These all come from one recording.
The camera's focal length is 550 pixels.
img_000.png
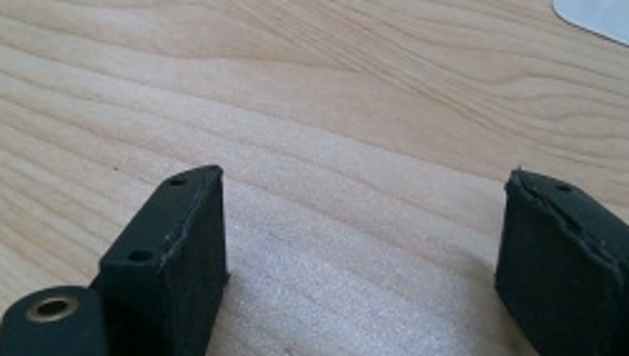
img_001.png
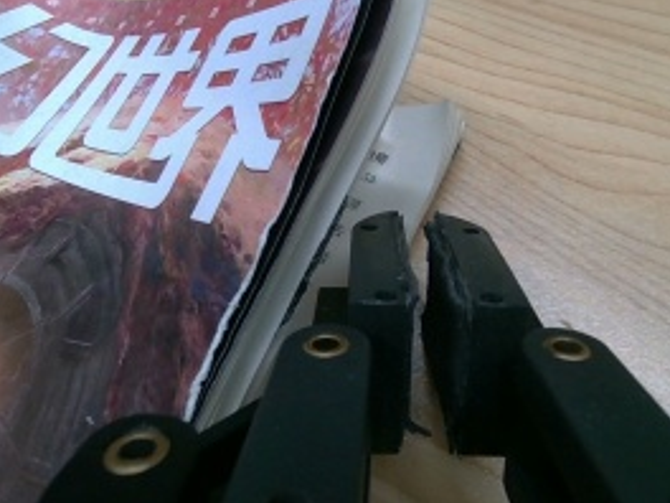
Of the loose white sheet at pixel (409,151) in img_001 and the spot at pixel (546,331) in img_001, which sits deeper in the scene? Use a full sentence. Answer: Of the loose white sheet at pixel (409,151) in img_001 and the spot at pixel (546,331) in img_001, the camera is farther from the loose white sheet at pixel (409,151) in img_001.
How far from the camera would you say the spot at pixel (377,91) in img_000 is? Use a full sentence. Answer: Measured from the camera, the spot at pixel (377,91) in img_000 is 13.8 centimetres away.
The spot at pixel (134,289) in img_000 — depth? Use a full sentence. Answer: The spot at pixel (134,289) in img_000 is at a depth of 6.5 centimetres.
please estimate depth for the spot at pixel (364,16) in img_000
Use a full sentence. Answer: The distance between the lens and the spot at pixel (364,16) in img_000 is 15.8 centimetres.
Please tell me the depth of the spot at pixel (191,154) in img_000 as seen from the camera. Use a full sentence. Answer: The depth of the spot at pixel (191,154) in img_000 is 12.6 centimetres.
